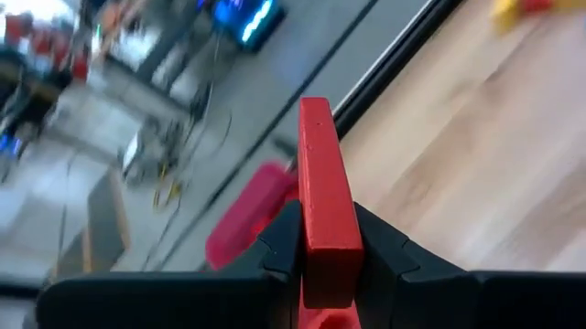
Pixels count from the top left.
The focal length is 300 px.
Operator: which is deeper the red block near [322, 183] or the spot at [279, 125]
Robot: The spot at [279, 125].
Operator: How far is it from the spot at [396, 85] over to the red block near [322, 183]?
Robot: 29.7 centimetres.
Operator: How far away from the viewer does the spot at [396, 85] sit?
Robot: 35.4 centimetres.
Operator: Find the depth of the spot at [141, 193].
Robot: 268.9 centimetres.
